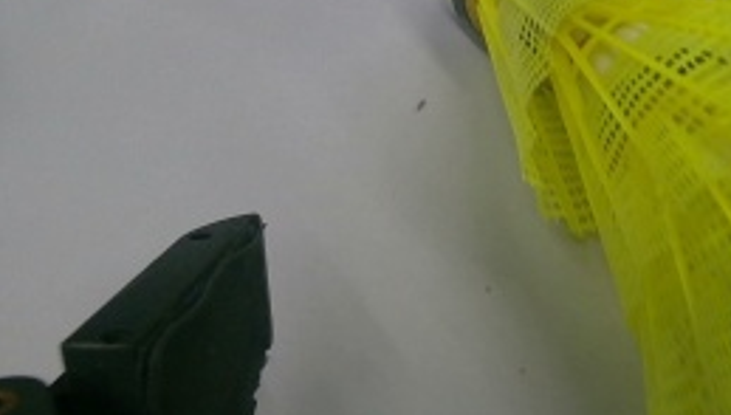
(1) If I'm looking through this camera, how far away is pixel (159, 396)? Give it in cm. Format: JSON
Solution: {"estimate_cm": 6.6}
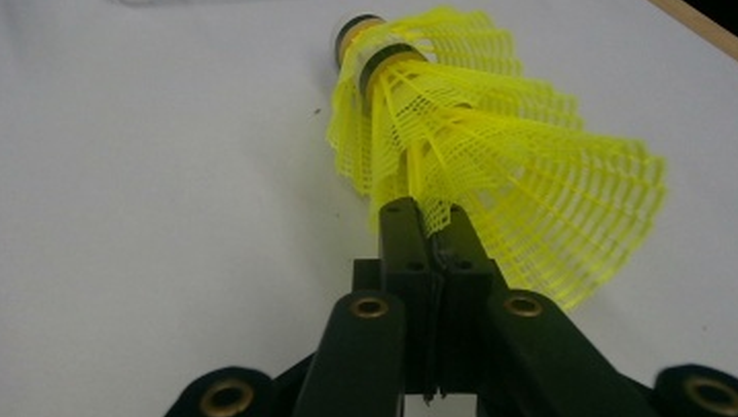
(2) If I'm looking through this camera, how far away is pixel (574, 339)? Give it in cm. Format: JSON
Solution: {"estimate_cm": 6.2}
